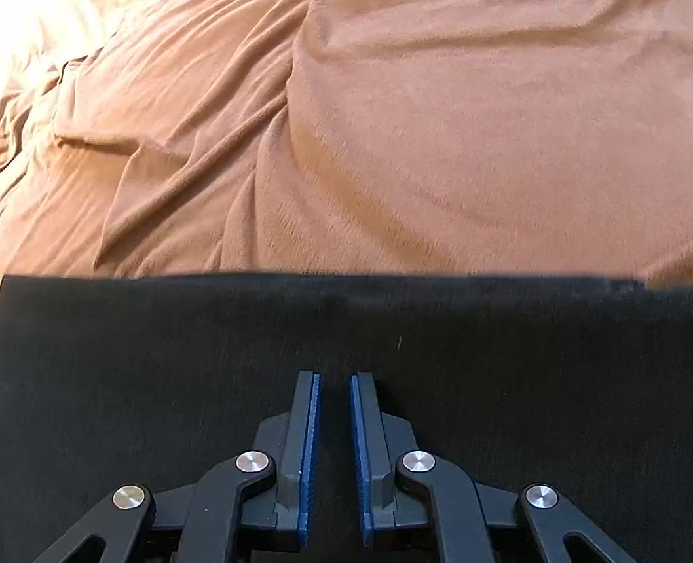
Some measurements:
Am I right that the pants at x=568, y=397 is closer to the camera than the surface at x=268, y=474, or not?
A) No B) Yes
A
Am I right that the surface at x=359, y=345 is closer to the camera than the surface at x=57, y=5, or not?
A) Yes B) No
A
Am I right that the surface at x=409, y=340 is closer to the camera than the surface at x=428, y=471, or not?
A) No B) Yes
A
